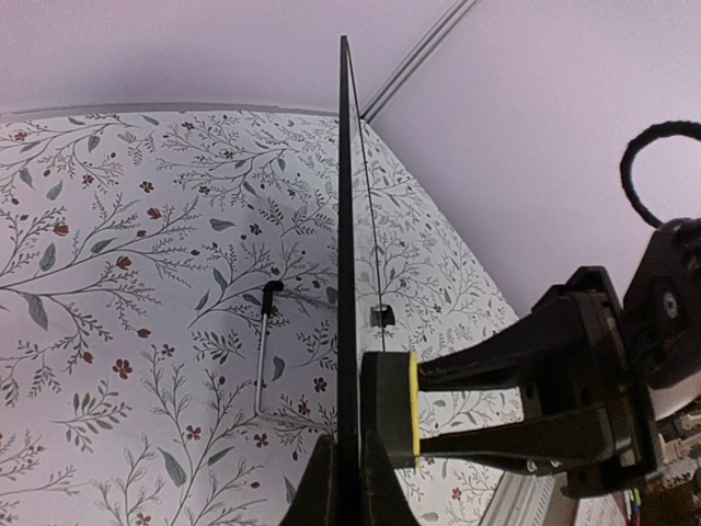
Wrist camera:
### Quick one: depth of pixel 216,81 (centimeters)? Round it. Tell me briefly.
53 cm.

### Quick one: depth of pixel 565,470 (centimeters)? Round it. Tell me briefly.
13 cm.

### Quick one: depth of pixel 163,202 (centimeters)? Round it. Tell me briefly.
38 cm.

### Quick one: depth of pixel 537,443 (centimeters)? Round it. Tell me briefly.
11 cm.

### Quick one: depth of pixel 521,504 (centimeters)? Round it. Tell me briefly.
43 cm.

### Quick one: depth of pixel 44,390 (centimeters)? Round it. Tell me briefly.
21 cm.

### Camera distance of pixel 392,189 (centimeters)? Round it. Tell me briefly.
Pixel 392,189 sits about 74 cm away.

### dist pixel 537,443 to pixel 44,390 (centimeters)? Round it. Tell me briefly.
roughly 32 cm

